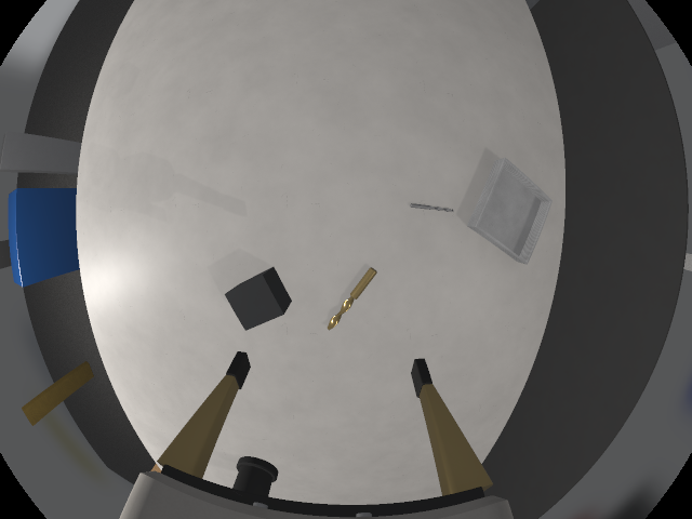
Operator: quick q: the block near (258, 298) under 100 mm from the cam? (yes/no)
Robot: No
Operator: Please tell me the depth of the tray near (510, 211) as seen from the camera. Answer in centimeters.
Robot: 28.1 cm or so.
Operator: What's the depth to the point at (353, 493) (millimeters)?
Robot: That's 392 mm.
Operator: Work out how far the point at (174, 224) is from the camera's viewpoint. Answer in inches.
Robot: Close to 11.2 in.
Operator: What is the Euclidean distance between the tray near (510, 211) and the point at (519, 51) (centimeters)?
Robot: ~29.8 cm
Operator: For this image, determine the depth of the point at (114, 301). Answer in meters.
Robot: I'd say 0.305 m.
